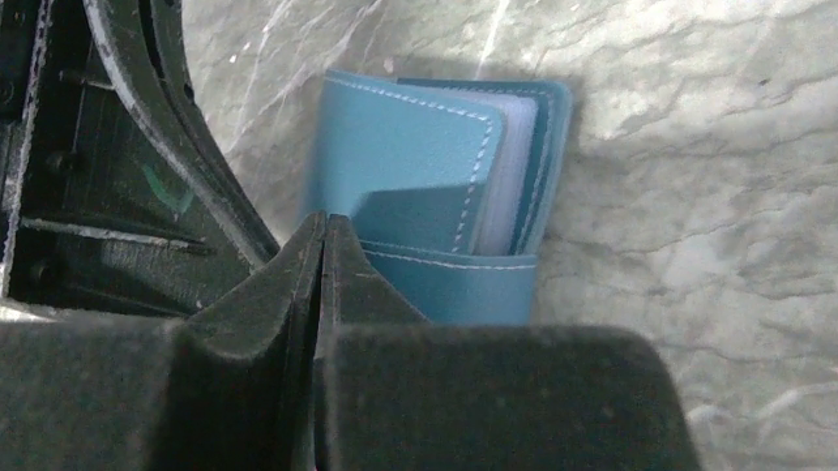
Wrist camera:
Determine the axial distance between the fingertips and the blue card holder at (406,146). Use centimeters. Close to 1.4 centimeters.
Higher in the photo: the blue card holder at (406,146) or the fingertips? In the photo, the blue card holder at (406,146) appears higher than the fingertips.
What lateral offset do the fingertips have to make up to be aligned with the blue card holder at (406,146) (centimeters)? 2.0 centimeters to the right.
